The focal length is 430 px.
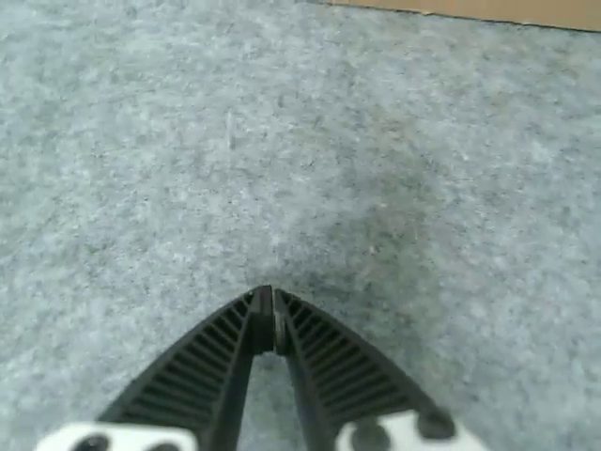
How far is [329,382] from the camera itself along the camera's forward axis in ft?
0.287

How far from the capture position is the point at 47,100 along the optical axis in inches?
6.75

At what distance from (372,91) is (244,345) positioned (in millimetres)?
126

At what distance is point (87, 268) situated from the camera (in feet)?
0.504

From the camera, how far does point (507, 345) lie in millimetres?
157

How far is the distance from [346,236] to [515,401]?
8.3 cm

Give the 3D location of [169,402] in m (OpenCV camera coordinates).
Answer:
(-0.023, 0.035, 0.082)

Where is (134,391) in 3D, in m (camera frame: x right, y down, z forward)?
(-0.031, 0.033, 0.084)

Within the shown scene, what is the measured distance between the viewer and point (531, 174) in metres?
0.179

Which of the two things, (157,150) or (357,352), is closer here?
(357,352)

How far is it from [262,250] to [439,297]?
6.9 cm

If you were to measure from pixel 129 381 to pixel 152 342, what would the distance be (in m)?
0.014

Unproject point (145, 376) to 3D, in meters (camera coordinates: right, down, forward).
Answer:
(-0.030, 0.032, 0.089)

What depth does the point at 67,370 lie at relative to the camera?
0.143 metres

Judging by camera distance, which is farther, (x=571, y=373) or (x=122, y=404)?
(x=571, y=373)

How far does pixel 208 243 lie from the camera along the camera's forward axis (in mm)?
160

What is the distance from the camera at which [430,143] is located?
0.591ft

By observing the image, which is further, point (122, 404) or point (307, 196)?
point (307, 196)

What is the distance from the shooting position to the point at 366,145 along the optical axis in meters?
0.178

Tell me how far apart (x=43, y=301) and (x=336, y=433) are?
0.396 feet

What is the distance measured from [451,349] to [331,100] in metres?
0.110
